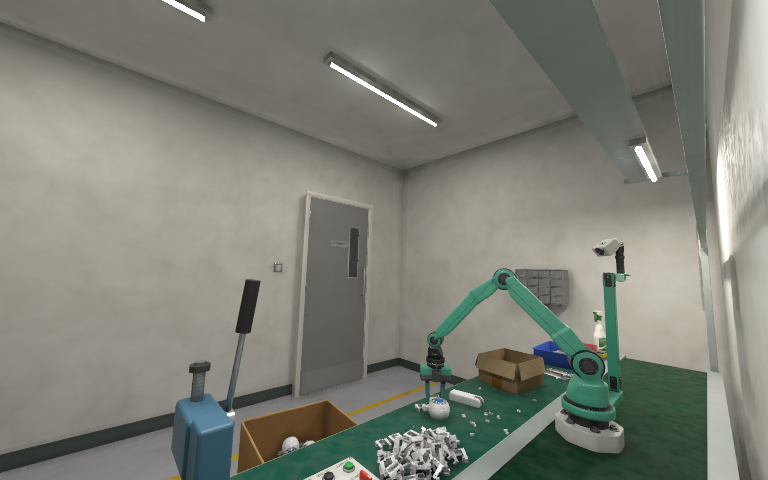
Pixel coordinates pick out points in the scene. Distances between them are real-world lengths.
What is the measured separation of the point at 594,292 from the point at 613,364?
169.4 centimetres

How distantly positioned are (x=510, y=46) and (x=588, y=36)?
1366 mm

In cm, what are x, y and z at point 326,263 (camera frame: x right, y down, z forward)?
(-61.9, 25.3, 318.7)

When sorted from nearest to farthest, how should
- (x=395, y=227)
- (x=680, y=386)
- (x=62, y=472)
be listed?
(x=680, y=386) → (x=62, y=472) → (x=395, y=227)

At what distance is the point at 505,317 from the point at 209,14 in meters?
3.294

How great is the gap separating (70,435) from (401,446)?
251.0 centimetres

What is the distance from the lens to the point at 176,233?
238.2 cm

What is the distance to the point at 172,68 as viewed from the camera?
221.9 centimetres

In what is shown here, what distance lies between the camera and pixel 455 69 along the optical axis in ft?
7.008

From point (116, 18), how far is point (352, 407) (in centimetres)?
327.8

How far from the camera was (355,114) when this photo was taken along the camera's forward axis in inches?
109.82

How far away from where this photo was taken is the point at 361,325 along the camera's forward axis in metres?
3.456

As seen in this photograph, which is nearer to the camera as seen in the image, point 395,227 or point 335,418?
point 335,418

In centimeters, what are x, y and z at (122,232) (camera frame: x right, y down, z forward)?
(-190.9, -5.5, 216.1)

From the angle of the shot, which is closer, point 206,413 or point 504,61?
point 206,413

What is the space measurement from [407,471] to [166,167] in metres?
2.688

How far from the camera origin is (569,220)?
2642 millimetres

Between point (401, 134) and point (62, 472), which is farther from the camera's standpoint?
point (401, 134)

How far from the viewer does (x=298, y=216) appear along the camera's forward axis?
10.211ft

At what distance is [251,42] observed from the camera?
194.0 centimetres

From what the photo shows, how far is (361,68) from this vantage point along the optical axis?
2.156m

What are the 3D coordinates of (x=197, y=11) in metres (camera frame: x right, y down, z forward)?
(-1.052, -1.289, 1.670)

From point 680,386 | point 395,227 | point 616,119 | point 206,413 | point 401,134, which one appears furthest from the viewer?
point 395,227
